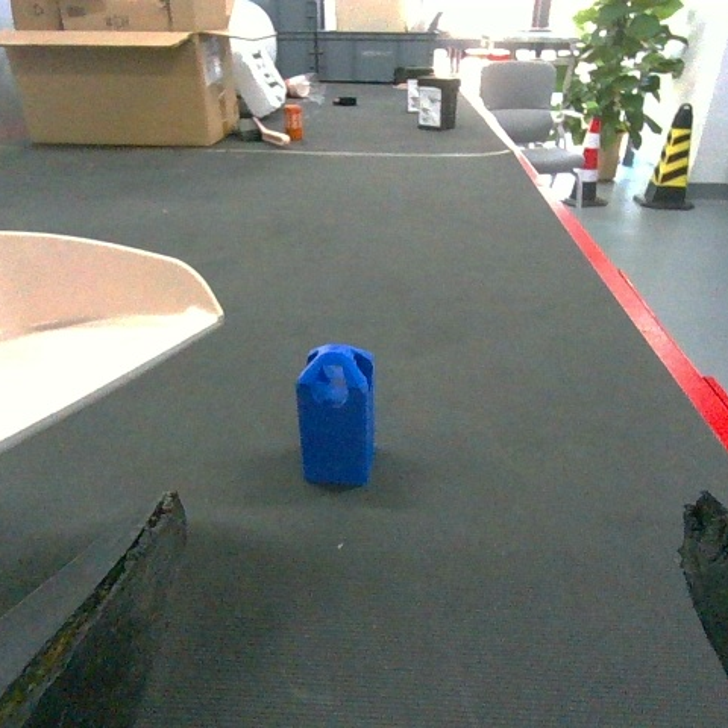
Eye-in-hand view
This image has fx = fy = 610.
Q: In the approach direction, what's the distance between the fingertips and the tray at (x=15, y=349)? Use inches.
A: Roughly 8.9 inches.
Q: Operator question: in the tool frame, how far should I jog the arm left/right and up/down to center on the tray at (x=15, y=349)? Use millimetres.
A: Left by 216 millimetres, down by 88 millimetres.
